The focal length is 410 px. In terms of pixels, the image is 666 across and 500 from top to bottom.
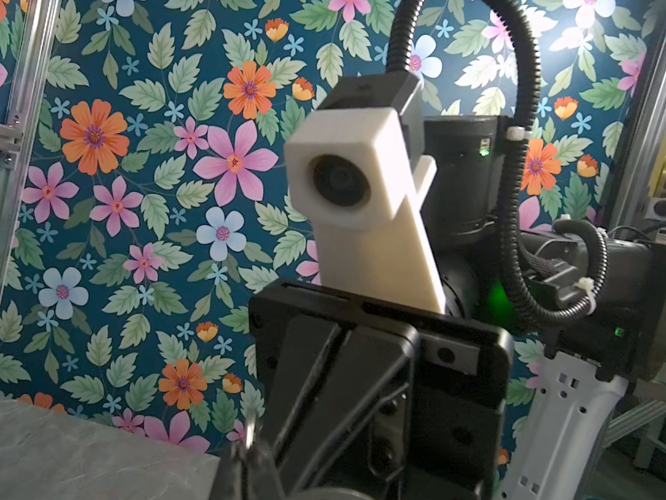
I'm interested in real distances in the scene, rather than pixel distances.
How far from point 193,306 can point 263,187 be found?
0.761 ft

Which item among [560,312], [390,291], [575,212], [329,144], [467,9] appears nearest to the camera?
[329,144]

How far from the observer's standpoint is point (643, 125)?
795 mm

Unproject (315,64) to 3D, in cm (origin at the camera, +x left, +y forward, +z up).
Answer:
(3.5, 69.6, 29.5)

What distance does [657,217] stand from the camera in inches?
31.28

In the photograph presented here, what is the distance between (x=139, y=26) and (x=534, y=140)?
2.301 feet

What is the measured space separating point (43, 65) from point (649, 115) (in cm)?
101.2

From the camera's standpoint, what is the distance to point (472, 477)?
0.551 feet

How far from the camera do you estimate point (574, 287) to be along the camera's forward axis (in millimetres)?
276

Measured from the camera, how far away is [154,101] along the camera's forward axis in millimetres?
649

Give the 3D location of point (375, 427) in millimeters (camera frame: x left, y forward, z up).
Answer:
(-14, 159, -60)

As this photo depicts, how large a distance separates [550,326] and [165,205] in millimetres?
591

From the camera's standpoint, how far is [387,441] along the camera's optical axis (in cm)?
15.9

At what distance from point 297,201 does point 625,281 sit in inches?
14.52

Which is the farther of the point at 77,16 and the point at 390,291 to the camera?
the point at 77,16

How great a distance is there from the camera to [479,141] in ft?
0.711

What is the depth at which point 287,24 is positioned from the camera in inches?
26.75

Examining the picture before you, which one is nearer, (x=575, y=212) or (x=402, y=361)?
(x=402, y=361)

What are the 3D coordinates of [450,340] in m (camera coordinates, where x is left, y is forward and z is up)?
(-0.041, 0.166, -0.031)

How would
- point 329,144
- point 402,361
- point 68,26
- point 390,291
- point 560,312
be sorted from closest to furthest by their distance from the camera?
point 329,144, point 402,361, point 390,291, point 560,312, point 68,26

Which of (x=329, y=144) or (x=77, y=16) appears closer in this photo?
(x=329, y=144)

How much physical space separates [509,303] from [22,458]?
625 millimetres

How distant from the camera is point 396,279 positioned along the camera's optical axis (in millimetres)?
171
